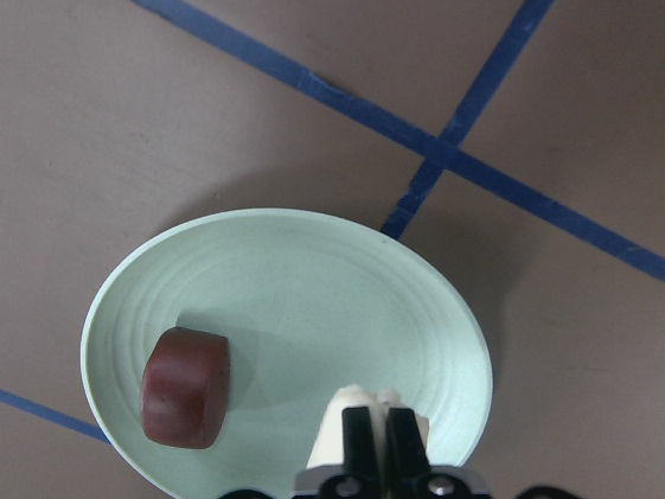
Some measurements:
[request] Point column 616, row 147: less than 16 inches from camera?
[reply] yes
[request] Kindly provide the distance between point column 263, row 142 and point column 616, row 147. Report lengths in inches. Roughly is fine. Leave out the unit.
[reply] 6
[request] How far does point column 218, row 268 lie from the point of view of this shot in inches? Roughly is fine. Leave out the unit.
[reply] 10
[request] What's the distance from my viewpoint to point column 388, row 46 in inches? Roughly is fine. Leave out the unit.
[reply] 8
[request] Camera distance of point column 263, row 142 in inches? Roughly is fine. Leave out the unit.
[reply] 9
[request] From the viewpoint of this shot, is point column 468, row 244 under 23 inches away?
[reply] yes
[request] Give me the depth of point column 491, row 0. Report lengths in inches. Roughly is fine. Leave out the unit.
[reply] 8
